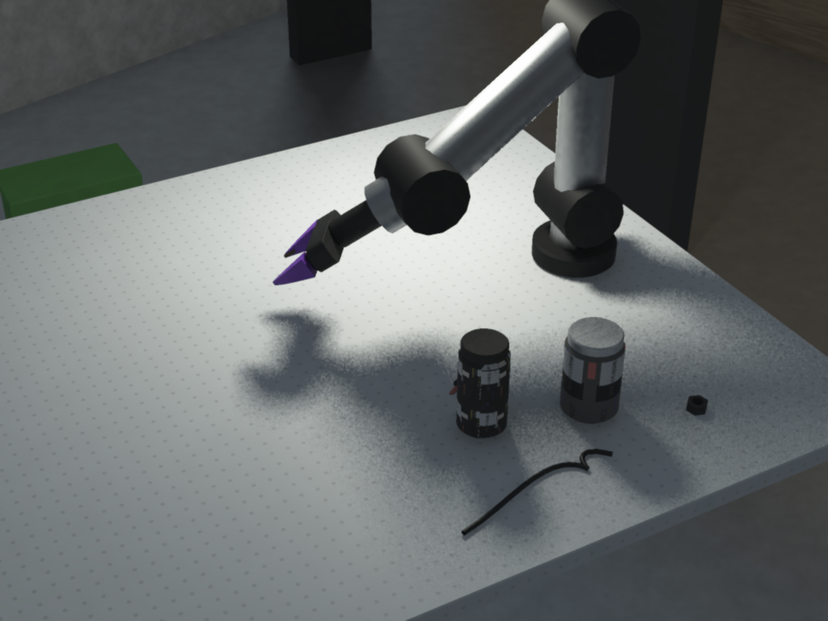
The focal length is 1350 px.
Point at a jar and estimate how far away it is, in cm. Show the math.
Location: (483, 383)
Edge pixels: (482, 438), (485, 328)
Apparent span = √((485 - 482)² + (438 - 328)²) = 110 px
True span ≈ 14.5 cm
Depth = focal length · true span / apparent span = 1350 · 14.5 / 110 = 178.0 cm
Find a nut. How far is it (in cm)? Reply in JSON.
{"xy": [697, 405], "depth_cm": 179.2}
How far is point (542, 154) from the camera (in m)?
2.395
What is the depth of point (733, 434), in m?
1.764
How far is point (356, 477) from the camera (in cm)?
169.2
